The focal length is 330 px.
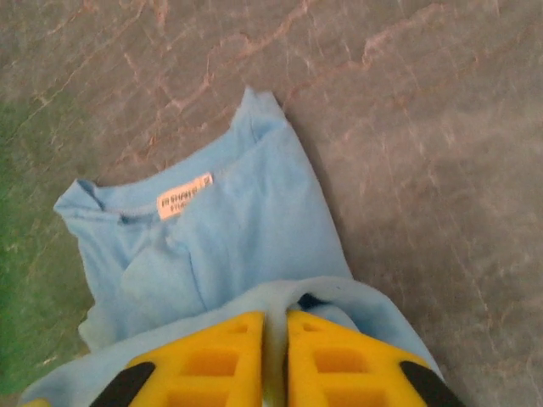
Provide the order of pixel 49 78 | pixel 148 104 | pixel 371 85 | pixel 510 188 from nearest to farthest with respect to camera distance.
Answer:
pixel 510 188 < pixel 371 85 < pixel 148 104 < pixel 49 78

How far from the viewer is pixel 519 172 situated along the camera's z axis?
0.437 feet

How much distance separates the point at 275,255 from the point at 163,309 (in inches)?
3.47

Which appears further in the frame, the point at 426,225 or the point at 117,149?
the point at 117,149

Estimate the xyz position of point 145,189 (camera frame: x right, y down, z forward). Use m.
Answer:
(-0.086, -0.007, 0.220)

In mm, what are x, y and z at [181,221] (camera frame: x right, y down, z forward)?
(-54, 12, 194)

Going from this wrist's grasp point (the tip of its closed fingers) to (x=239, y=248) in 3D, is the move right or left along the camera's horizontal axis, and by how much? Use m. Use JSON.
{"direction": "left", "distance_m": 0.019}

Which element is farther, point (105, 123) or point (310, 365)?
point (105, 123)

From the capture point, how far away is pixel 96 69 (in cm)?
24.0

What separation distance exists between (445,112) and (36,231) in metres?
0.32

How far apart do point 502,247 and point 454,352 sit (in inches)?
2.04

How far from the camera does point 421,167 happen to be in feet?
0.49

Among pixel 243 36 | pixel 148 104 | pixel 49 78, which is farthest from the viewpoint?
pixel 49 78

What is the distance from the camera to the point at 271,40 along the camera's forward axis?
0.586ft

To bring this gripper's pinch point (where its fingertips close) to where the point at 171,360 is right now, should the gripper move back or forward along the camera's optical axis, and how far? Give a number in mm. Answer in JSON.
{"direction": "back", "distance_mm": 29}

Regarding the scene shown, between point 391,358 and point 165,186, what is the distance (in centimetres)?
18.0

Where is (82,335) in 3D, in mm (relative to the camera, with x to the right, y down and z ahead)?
(-144, 101, 246)

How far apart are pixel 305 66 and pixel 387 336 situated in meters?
0.13

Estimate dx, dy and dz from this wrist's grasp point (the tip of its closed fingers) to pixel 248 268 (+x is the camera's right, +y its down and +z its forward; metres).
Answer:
(-0.015, 0.001, 0.084)

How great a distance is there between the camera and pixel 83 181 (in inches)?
9.72

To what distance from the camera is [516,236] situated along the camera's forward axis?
0.442ft

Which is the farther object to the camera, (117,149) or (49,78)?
(49,78)

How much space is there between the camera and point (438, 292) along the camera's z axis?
149 millimetres

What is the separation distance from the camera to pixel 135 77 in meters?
0.22

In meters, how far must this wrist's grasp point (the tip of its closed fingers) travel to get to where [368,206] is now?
0.09

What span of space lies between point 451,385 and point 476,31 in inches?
6.09

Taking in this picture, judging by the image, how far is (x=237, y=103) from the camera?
0.622 feet
